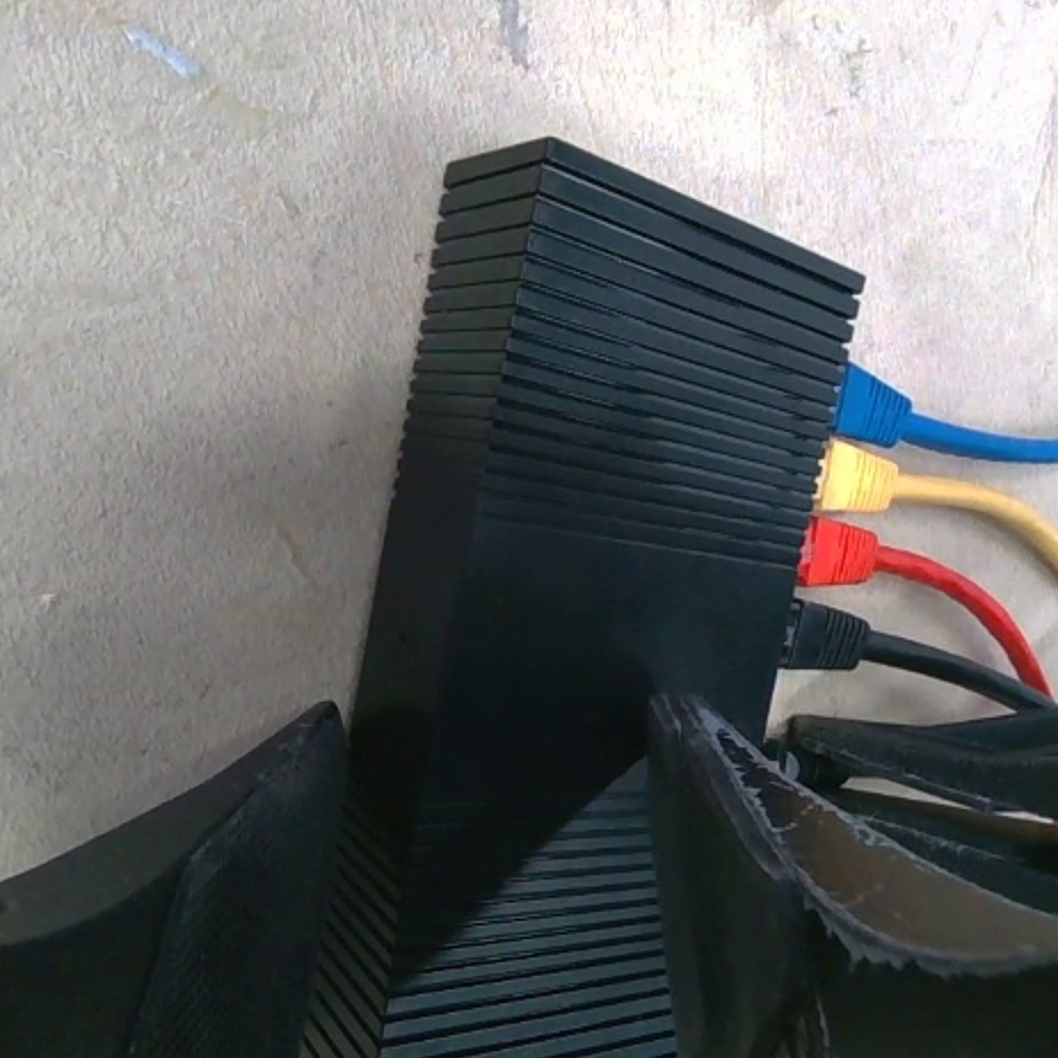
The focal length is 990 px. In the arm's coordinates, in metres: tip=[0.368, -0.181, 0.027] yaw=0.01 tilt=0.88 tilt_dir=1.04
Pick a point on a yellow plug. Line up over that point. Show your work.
Yellow plug: pixel (853, 478)
Spot straight below the gripper: (510, 710)
Gap right in the image ≈ 0.073 m
Gap up in the image ≈ 0.033 m
Image right, in the arm's axes = (cos(yaw), sin(yaw)) = (cos(0.01), sin(0.01)) = (1.000, 0.010)
Image up, in the arm's axes = (-sin(yaw), cos(yaw)) = (-0.010, 1.000)
Move = gap right × image right + gap up × image up = 0.073 × (1.000, 0.010) + 0.033 × (-0.010, 1.000) = (0.073, 0.034) m
Target = tip + move = (0.368, -0.181) + (0.073, 0.034) = (0.441, -0.147) m
Distance to move = √(0.073² + 0.034²) = 0.081 m
Lined up before moving (within 0.02 m)? 0.081 ≥ 0.02, so no
